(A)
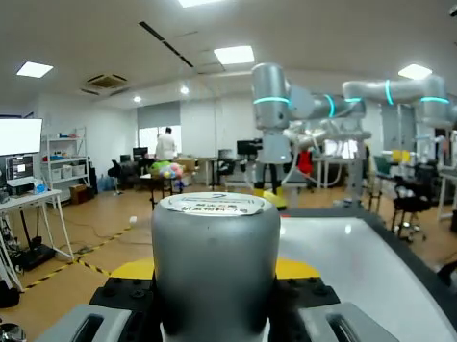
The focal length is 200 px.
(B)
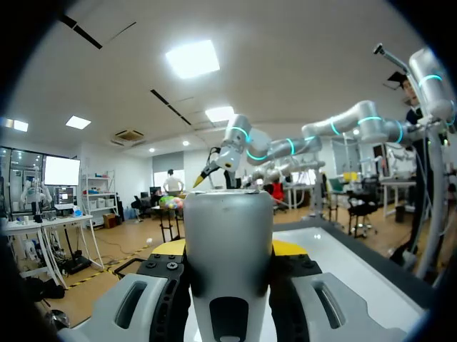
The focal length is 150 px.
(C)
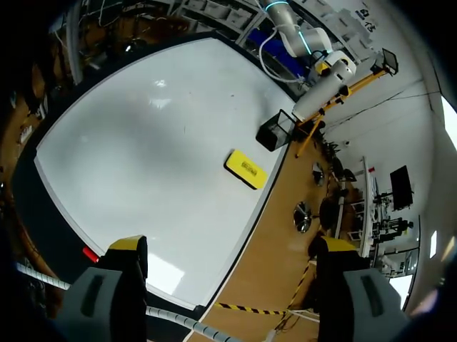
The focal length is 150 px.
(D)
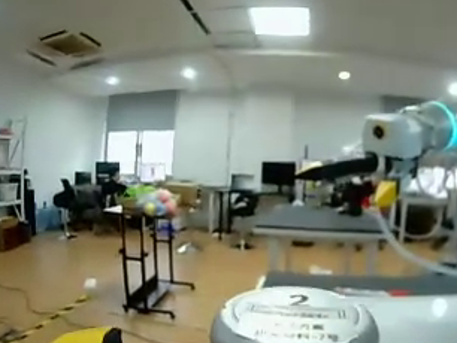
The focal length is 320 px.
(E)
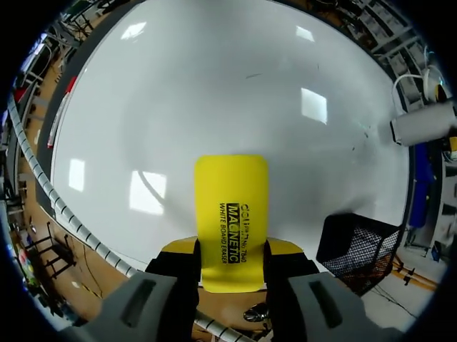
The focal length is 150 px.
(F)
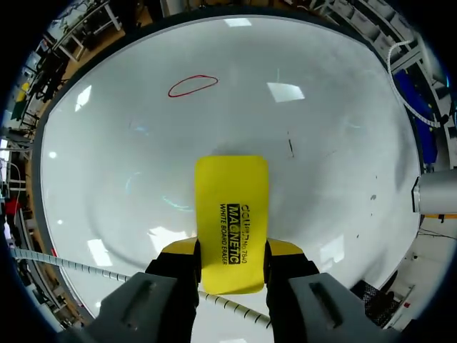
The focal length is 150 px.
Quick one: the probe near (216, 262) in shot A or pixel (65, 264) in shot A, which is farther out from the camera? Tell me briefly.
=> Pixel (65, 264) in shot A is more distant.
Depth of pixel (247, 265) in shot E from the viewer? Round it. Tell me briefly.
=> Approximately 0.1 m.
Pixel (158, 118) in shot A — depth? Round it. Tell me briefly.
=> Roughly 5.2 m.
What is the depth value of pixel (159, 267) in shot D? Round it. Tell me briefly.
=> Roughly 3.1 m.
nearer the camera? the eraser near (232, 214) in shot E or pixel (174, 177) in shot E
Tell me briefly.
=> Looks like the eraser near (232, 214) in shot E.
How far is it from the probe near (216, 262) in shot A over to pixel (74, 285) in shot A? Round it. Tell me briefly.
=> 1.9 m
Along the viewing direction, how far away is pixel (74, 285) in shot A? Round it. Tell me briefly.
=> Roughly 1.1 m.
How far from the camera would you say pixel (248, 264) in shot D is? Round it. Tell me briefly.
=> The camera is 3.5 m from pixel (248, 264) in shot D.
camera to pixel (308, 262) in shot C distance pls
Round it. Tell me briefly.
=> About 1.5 m from the camera.
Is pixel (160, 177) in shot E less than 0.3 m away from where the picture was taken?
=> Yep
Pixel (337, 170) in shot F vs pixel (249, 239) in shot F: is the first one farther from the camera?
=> Yep
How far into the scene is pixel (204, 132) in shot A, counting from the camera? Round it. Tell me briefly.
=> It's roughly 5.0 m from the lens.
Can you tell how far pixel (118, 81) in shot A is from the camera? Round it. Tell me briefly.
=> Its depth is about 3.5 m.
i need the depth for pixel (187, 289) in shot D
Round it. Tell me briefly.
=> It's about 2.6 m away.
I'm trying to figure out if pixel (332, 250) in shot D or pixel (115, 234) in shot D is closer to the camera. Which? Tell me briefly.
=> Pixel (332, 250) in shot D is nearer.
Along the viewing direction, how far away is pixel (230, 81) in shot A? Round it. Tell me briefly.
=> Somewhere near 4.1 m.
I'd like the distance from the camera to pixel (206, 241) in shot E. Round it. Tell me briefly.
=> Somewhere near 0.1 m.
